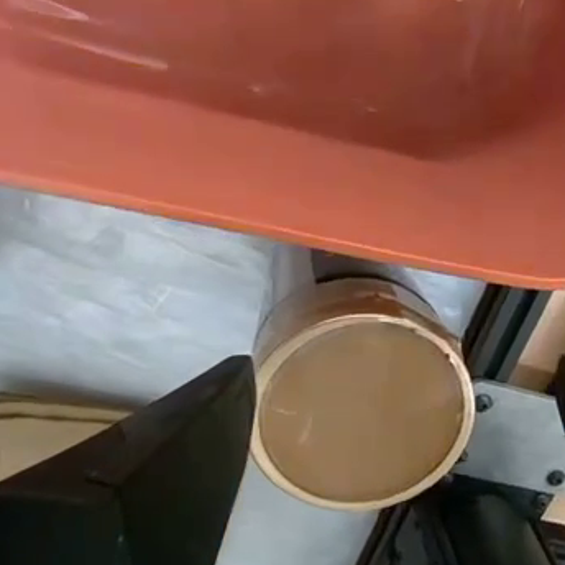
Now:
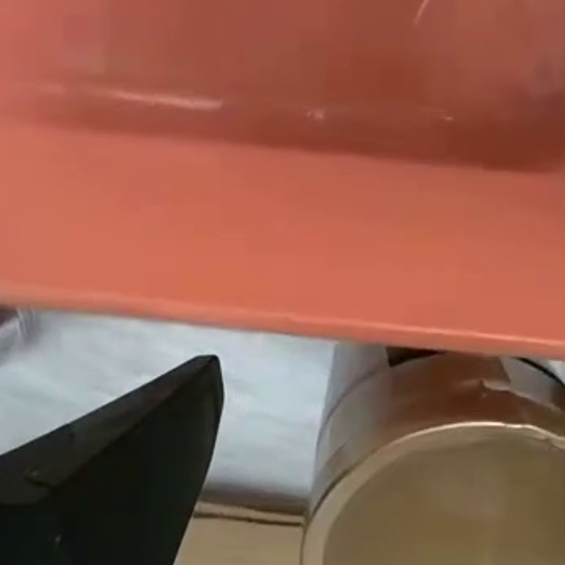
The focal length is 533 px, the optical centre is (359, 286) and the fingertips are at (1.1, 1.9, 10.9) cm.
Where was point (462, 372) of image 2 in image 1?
[365, 287]
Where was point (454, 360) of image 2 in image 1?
[359, 281]
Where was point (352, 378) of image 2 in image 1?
[287, 290]
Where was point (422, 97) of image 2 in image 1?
[350, 88]
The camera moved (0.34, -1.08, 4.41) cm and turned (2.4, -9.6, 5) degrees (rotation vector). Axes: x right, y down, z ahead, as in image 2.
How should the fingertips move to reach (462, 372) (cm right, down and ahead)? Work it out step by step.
In image 1: (365, 287)
Lens distortion: small
Corrected for the turn = (365, 287) rotated by (-2.4, 9.6, -5) degrees = (456, 305)
Shift in y = 305 - 372 = -67 px
Pixels from centre = 305 - 286 = 19 px
Depth = (focal length · move down - pixels from centre · move ahead) / shift = (533 · (-1.08) - 19 · 4.41) / (-67) = (-575.64 - 83.79) / (-67) = -659.43 / (-67) = 9.8 cm
Right of the camera = (x - centre x) · depth / focal length = (462 - 359) · 9.8 / 533 = 1.9 cm
Down from the camera = (y - centre y) · depth / focal length = (372 - 286) · 9.8 / 533 = 1.6 cm
Offset = (right, down, depth) - fingertips = (1.9, 1.6, 9.8) - (1.1, 1.9, 10.9) = (0.8, -0.3, -1.1) cm
Would closing now pinch that exact spot? yes
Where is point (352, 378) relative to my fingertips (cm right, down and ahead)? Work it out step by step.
In image 1: (287, 290)
Lens distortion: small
Corrected for the turn = (287, 290) rotated by (-2.4, 9.6, -5) degrees = (378, 315)
Shift in y = 315 - 378 = -63 px
Pixels from centre = 315 - 286 = 29 px
Depth = (focal length · move down - pixels from centre · move ahead) / shift = (533 · (-1.08) - 29 · 4.41) / (-63) = (-575.64 - 127.89) / (-63) = -703.53 / (-63) = 11.2 cm
Right of the camera = (x - centre x) · depth / focal length = (352 - 359) · 11.2 / 533 = -0.1 cm
Down from the camera = (y - centre y) · depth / focal length = (378 - 286) · 11.2 / 533 = 1.9 cm
Offset = (right, down, depth) - fingertips = (-0.1, 1.9, 11.2) - (1.1, 1.9, 10.9) = (-1.2, 0.0, 0.3) cm
Would closing now pinch that exact spot? yes
